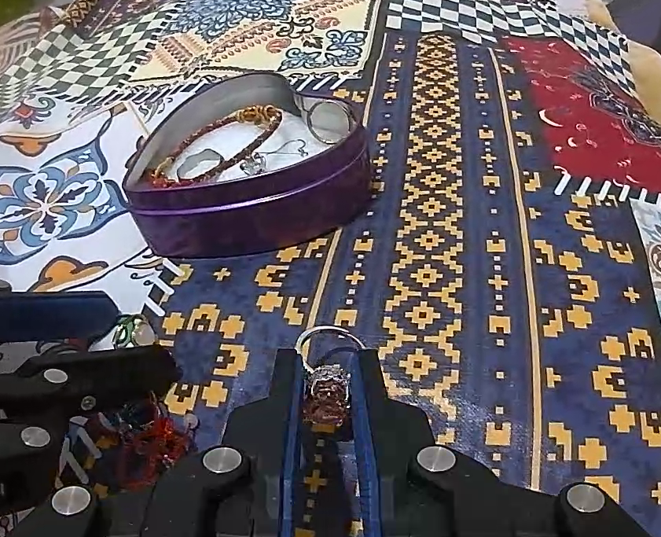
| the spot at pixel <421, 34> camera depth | 0.303 meters. |
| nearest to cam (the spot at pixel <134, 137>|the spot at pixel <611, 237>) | The spot at pixel <611, 237>. |
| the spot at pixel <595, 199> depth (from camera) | 0.182 meters. |
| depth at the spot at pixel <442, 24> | 0.307 meters. |
